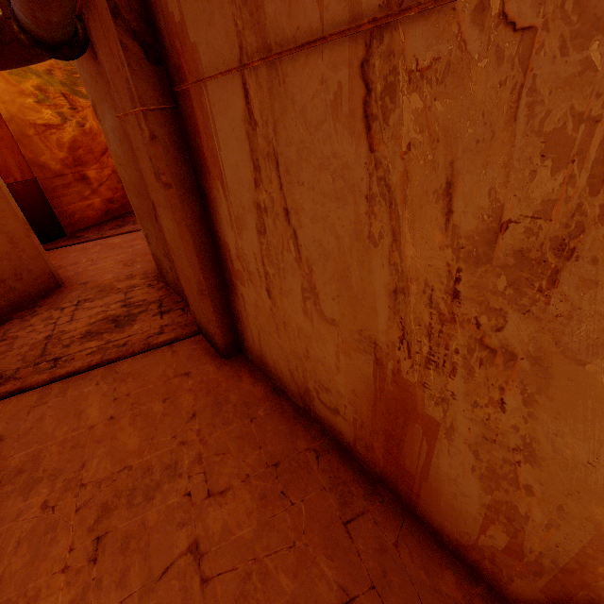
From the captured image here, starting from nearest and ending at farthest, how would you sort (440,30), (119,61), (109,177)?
(440,30) < (119,61) < (109,177)

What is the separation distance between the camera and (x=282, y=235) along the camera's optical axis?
2275 mm

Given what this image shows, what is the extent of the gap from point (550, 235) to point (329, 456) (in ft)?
8.81

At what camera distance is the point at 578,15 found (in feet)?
2.52

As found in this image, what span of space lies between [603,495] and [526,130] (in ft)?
4.74

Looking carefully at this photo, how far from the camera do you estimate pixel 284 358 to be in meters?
3.26

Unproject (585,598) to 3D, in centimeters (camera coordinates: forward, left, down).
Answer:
(150, -141, 147)

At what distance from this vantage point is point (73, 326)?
18.0 feet

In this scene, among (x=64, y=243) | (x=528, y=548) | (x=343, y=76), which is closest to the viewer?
(x=343, y=76)

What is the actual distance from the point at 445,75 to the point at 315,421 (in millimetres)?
3109

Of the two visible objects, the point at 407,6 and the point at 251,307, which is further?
the point at 251,307

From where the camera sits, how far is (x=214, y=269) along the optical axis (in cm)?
365

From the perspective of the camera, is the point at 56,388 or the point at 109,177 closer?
the point at 56,388

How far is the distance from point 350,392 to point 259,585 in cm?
154

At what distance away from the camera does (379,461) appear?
2.55 m

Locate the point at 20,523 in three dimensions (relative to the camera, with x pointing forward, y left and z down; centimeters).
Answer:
(274, 256, 201)

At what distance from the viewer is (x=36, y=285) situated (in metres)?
6.48

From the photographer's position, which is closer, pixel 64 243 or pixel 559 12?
pixel 559 12

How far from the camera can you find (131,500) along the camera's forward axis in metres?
2.81

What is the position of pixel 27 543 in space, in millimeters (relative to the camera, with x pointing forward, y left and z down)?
(2600, 2360, 2076)

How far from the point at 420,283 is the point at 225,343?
3210 millimetres

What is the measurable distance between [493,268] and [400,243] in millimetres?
425

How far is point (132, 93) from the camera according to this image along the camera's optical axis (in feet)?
8.77
